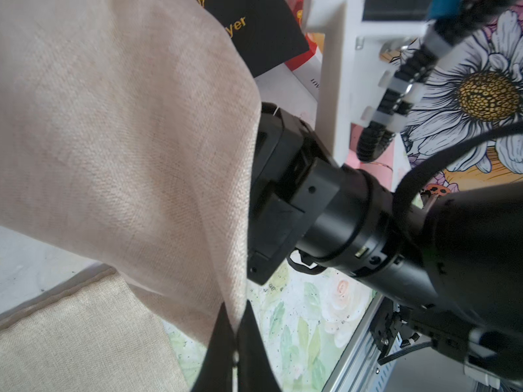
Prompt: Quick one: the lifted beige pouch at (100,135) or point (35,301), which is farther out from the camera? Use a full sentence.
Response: Of point (35,301) and the lifted beige pouch at (100,135), the one with the larger depth is point (35,301).

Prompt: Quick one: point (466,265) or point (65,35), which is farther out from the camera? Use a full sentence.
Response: Of point (65,35) and point (466,265), the one with the larger depth is point (466,265).

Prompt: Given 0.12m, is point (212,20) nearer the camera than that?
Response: yep

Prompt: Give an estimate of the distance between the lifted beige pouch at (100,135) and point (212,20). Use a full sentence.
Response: The distance separating the lifted beige pouch at (100,135) and point (212,20) is roughly 0.064m.

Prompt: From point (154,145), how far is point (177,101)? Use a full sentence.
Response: Going straight from point (154,145) to point (177,101) covers 0.021m.

